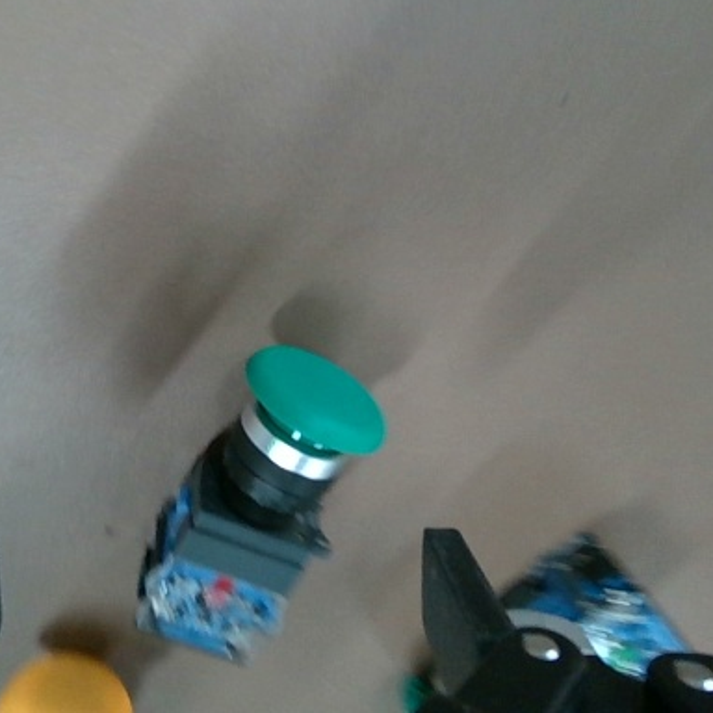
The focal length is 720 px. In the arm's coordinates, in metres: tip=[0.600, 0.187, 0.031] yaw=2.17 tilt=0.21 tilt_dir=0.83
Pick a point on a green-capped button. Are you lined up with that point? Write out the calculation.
Green-capped button: pixel (264, 511)
Where the gripper would land: (215, 504)
Error right in the image ≈ 0.013 m
Error up in the image ≈ -0.003 m
Image right, in the arm's axes = (cos(yaw), sin(yaw)) = (cos(2.17), sin(2.17)) = (-0.564, 0.826)
Image up, in the arm's axes = (-sin(yaw), cos(yaw)) = (-0.826, -0.564)
Move = error right · image right + error up · image up = 0.013 · (-0.564, 0.826) + (-0.003) · (-0.826, -0.564) = (-0.005, 0.012) m
Target = tip + move = (0.600, 0.187) + (-0.005, 0.012) = (0.595, 0.199) m
Length of the move = √((-0.005)² + 0.012²) = 0.013 m
Lined up (within 0.02 m)? 0.013 < 0.02, so yes
